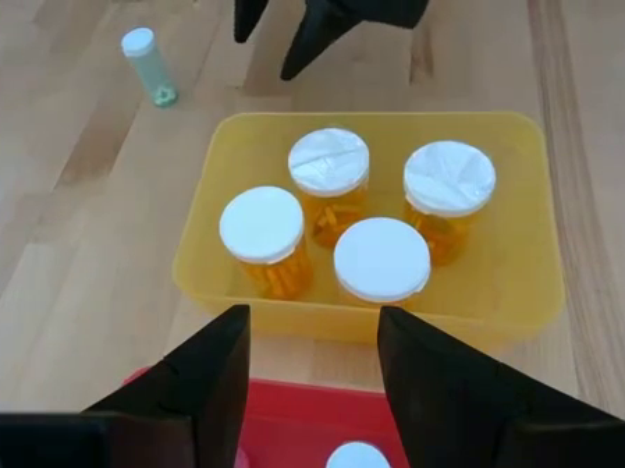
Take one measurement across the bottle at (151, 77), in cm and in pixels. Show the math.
True span ≈ 6.7 cm
Endpoints: (132, 29), (164, 107)
Span in the image = sqrt((164 - 132)^2 + (107 - 29)^2) = 84 px
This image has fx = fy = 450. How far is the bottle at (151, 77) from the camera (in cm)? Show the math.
Depth = focal length * true span / span in the image = 450 * 6.7 / 84 = 35.9 cm
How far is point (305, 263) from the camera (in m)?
0.27
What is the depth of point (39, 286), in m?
0.33
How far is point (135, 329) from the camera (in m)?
0.30
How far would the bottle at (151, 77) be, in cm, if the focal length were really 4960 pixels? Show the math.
Depth = focal length * true span / span in the image = 4960 * 6.7 / 84 = 395.6 cm
